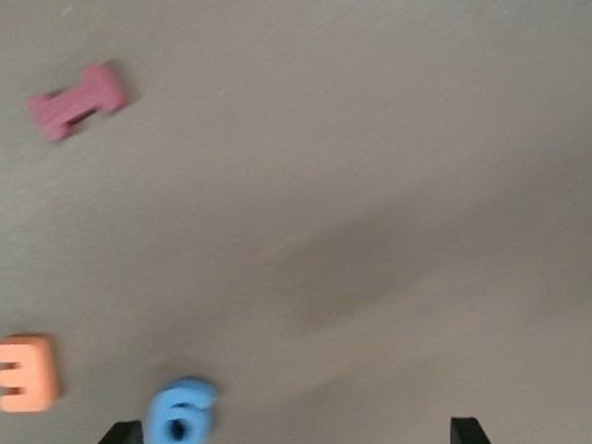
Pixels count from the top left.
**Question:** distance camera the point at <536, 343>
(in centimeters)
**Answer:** Its depth is about 21.7 cm.

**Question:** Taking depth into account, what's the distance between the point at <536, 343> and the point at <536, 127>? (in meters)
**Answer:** About 0.093 m apart.

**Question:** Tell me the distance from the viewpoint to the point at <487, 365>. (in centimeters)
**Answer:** The camera is 22.1 cm from the point at <487, 365>.

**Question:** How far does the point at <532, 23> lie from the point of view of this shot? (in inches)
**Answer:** 7.4 in from the camera.

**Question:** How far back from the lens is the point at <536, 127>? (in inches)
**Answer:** Approximately 7.7 in.

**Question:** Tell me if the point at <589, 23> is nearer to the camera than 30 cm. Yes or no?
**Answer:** yes

